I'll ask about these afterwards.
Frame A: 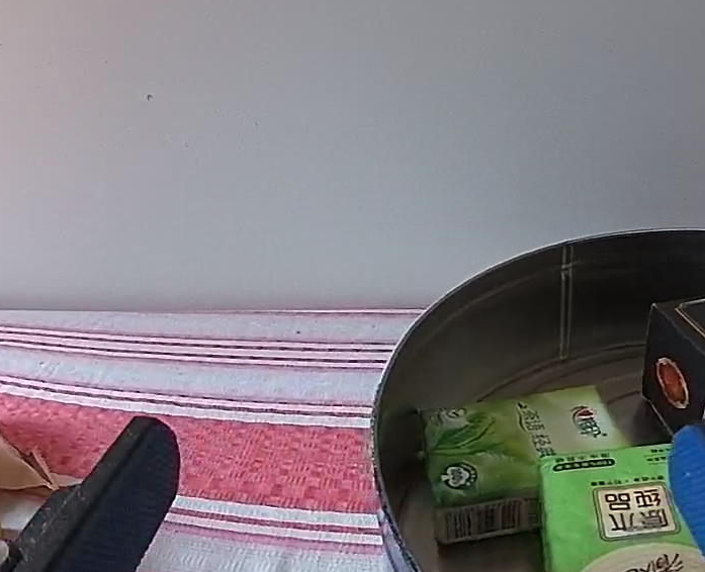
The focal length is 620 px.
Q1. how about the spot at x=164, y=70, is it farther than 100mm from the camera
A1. Yes

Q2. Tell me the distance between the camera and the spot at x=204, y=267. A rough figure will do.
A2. 395mm

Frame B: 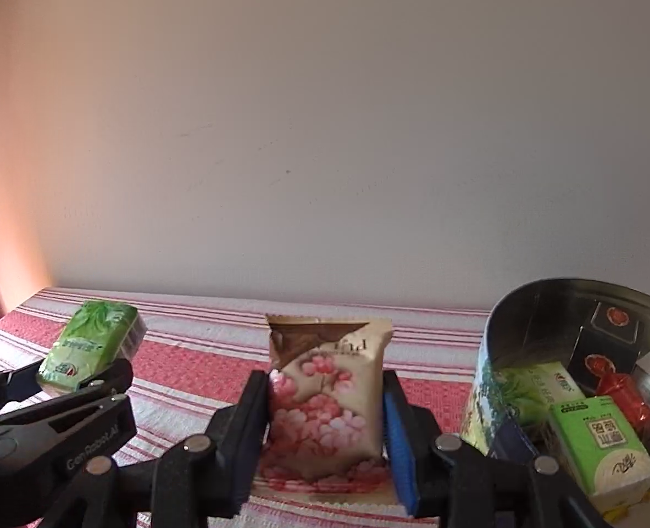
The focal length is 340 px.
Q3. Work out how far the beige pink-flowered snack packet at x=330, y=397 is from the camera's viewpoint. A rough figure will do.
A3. 100mm

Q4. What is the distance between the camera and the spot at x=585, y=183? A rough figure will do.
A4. 259mm

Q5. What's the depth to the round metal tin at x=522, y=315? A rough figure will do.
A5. 238mm

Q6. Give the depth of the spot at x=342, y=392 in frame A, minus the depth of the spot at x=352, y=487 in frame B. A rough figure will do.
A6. 223mm

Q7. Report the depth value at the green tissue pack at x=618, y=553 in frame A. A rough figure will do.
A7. 136mm

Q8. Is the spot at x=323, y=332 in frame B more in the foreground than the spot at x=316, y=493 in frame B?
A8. No

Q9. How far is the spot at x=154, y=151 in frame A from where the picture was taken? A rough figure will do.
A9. 366mm

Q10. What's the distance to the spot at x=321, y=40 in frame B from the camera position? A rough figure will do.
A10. 268mm

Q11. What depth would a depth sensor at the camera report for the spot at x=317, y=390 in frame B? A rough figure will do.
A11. 102mm

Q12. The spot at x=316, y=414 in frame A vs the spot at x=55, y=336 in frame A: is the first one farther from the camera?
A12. No

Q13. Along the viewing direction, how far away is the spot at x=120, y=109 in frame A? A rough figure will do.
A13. 357mm

